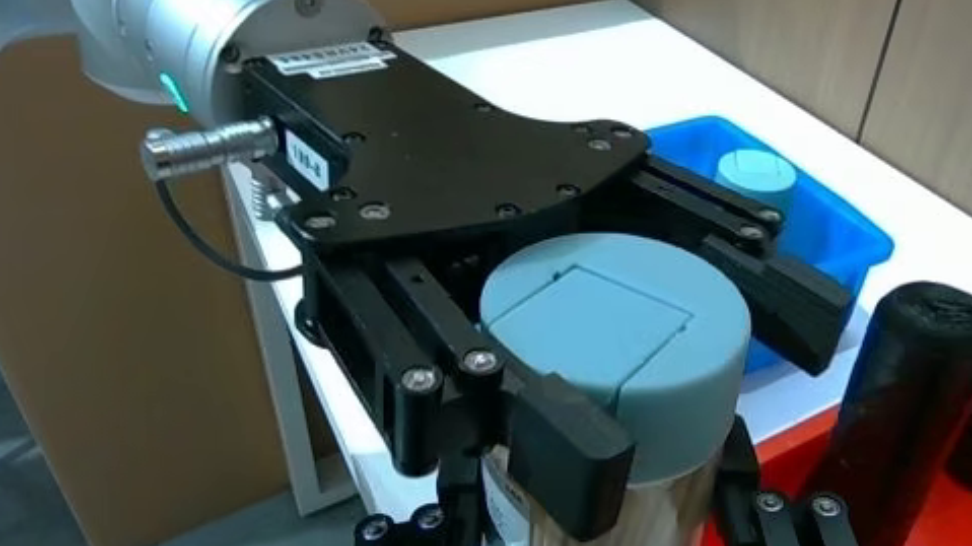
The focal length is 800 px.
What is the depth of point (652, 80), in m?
0.783
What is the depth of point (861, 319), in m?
0.519
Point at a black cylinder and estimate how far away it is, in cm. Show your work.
Position in the image: (932, 346)
Endpoints: (845, 399), (949, 453)
Span in pixels = sqrt((949 - 845)^2 + (453 - 399)^2) = 117 px
Real span: about 4.2 cm
Depth = focal length * real span / span in pixels = 800 * 4.2 / 117 = 28.7 cm
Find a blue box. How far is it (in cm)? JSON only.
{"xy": [828, 234], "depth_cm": 50.3}
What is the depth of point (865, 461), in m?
0.306
